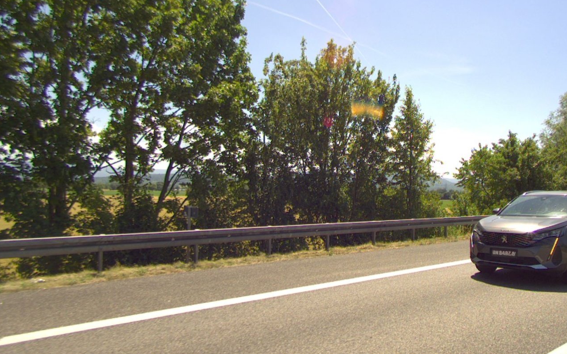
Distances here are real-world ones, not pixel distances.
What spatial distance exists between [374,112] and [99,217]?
11.7 m

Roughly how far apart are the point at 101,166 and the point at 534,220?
1098 cm

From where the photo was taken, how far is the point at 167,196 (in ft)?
47.4

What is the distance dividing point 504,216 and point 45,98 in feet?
42.6

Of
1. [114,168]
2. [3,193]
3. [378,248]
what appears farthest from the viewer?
[114,168]

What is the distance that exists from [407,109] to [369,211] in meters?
4.84

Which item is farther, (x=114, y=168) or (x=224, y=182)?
(x=224, y=182)

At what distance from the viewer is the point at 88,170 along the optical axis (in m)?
12.9

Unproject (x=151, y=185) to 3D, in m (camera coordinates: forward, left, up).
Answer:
(12.56, 3.64, -0.23)

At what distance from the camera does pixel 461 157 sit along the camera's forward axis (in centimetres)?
2740

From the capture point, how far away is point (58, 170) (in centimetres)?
1126

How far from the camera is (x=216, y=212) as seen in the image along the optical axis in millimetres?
13329

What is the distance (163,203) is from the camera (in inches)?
518

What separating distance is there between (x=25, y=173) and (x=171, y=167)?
488 centimetres

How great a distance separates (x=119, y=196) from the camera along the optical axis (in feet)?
41.3

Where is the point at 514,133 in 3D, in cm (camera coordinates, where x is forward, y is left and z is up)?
(2788, -1510, 275)

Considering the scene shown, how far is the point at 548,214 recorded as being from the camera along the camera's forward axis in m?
8.01

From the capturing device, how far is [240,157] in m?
15.0

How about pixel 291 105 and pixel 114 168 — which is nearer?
pixel 114 168

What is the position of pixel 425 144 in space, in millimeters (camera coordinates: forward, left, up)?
(19671, -6447, 1432)

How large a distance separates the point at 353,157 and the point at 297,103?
5.79m

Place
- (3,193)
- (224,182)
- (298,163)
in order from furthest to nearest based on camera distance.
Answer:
(298,163), (224,182), (3,193)

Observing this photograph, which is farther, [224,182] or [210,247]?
[224,182]
